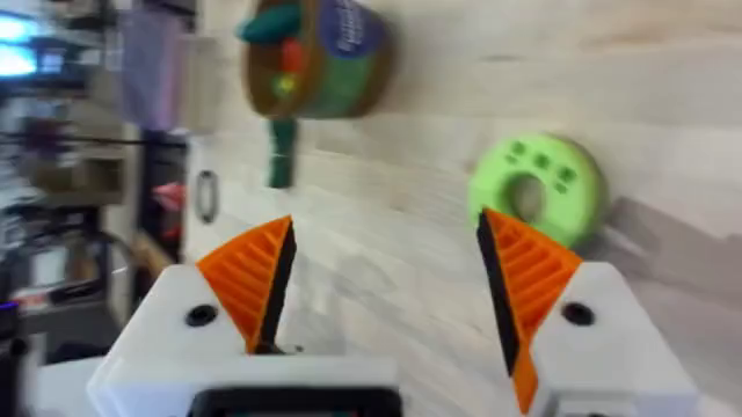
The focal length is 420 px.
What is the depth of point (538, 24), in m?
0.299
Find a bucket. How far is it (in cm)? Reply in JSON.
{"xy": [341, 77], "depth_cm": 38.4}
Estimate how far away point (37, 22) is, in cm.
296.1
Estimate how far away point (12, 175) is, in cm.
270.1
